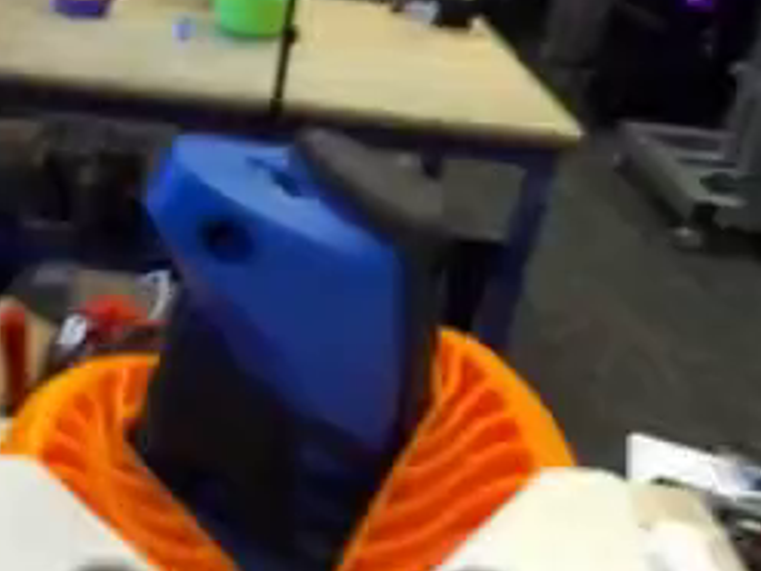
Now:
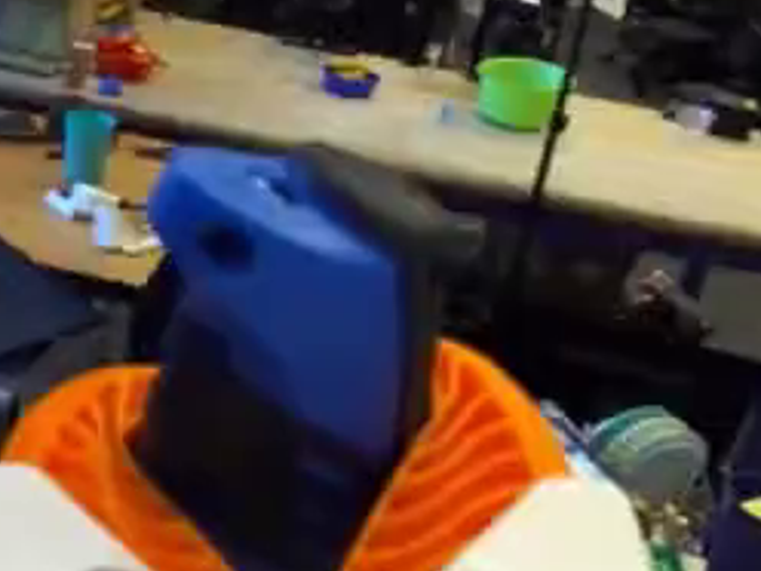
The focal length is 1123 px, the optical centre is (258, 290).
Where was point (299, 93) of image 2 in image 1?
[31, 19]
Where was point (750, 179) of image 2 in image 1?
[474, 70]
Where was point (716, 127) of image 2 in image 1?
[441, 18]
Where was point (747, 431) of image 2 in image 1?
[487, 304]
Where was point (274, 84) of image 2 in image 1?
[5, 11]
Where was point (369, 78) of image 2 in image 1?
out of view
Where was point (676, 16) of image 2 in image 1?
out of view
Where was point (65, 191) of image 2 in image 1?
out of view
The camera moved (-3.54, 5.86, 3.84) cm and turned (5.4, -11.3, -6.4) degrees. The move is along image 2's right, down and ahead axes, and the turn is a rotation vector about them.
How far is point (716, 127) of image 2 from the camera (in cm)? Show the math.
In image 1: (441, 18)
Lens distortion: small
With the camera's turn undone = (441, 18) rotated by (-5.4, 11.3, 6.4) degrees = (698, 151)
Shift in y = 151 - 127 = 24 px
Pixels from centre = 151 - 290 = -139 px
Depth = (focal length × move down - pixels from centre × move ahead) / shift = (1123 × 5.86 - (-139) × 3.84) / 24 = (6580.78 - (-533.76)) / 24 = 7114.54 / 24 = 296.4 cm
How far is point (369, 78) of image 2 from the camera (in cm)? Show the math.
In image 1: out of view, so can't triangulate
Depth ≈ 270.9 cm
